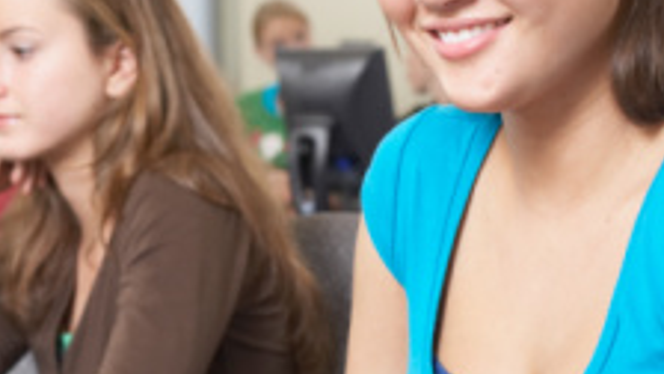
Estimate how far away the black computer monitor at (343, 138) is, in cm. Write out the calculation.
Endpoints: (336, 46), (336, 209)
True size: about 35.1 cm
Apparent size = 209 - 46 = 163 px
Focal length: about 1800 px
Depth = focal length * true size / apparent size = 1800 * 35.1 / 163 = 387.6 cm
